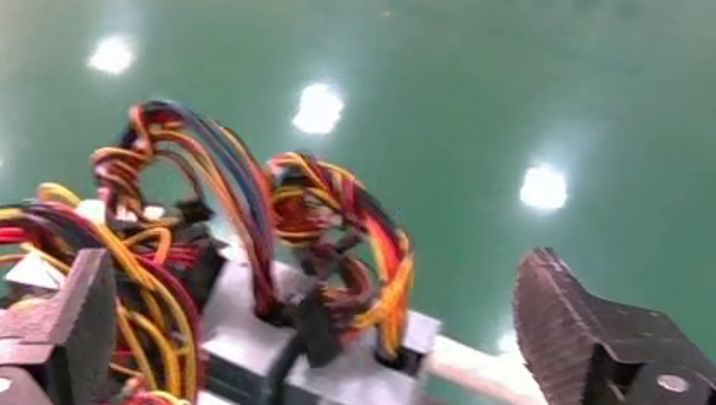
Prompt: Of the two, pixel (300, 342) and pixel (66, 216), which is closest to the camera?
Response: Pixel (66, 216) is closer to the camera.

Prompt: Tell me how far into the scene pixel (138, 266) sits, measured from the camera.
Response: It's roughly 312 mm from the lens.

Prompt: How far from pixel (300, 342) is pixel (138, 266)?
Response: Just about 117 mm.

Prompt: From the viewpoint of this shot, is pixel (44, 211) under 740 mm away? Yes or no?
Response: yes

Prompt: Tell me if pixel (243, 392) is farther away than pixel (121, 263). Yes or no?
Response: yes

